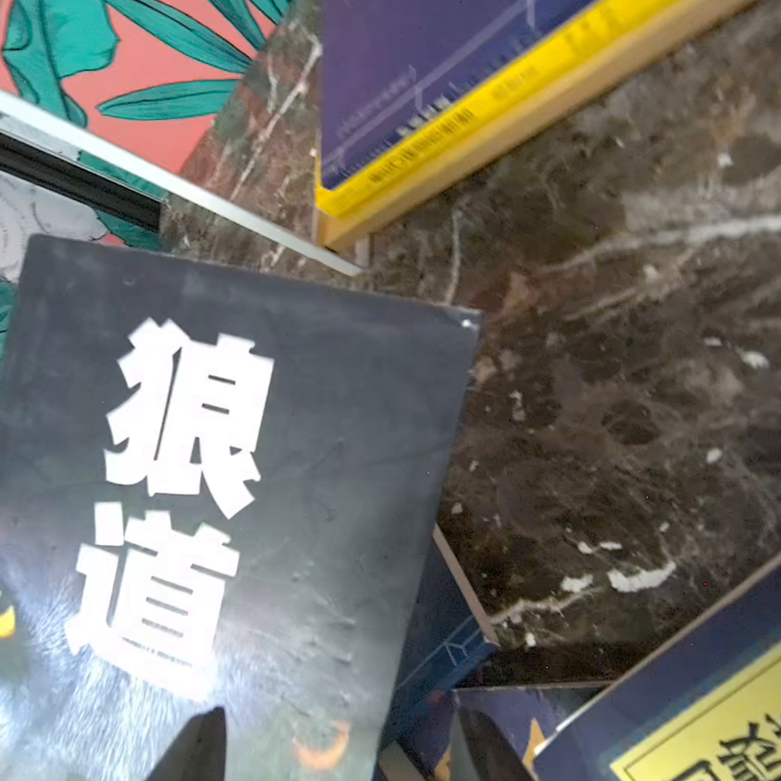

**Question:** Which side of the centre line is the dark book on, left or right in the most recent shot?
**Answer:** left

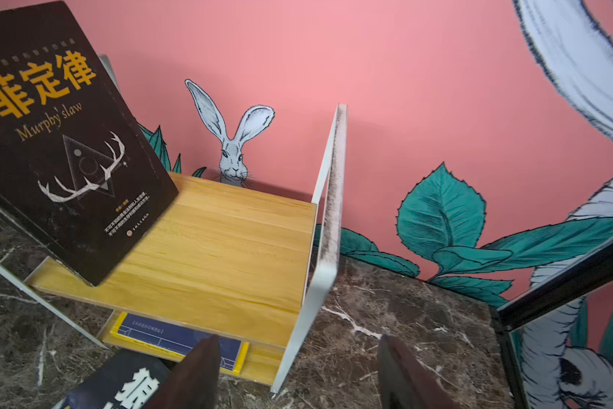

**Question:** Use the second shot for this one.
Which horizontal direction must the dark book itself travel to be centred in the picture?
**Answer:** right

